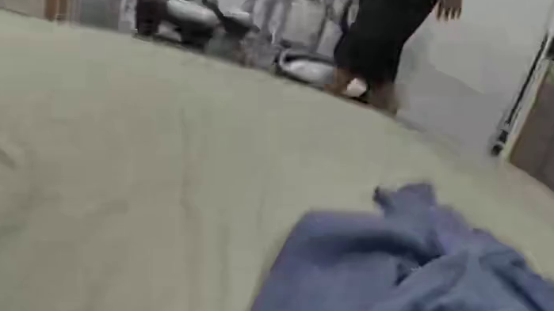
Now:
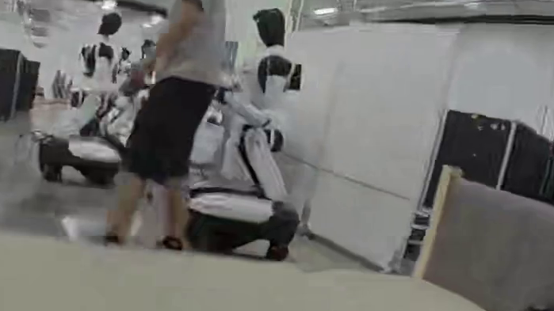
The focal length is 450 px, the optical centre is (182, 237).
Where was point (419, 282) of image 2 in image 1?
[502, 161]
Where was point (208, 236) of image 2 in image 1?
hidden
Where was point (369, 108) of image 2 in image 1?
[475, 9]
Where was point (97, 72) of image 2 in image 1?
out of view
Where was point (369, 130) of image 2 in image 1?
[472, 30]
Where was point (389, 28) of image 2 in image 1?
out of view
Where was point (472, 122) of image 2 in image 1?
out of view
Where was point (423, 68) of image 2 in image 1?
out of view
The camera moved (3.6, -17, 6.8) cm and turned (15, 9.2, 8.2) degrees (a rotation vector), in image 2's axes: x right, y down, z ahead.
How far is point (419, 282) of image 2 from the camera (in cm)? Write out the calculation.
Match in image 1: (502, 161)
Lens distortion: too large to triangulate
Estimated depth ≈ 125.4 cm
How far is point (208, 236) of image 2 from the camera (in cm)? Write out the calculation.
Match in image 1: hidden, so can't triangulate
Estimated depth ≈ 264.7 cm
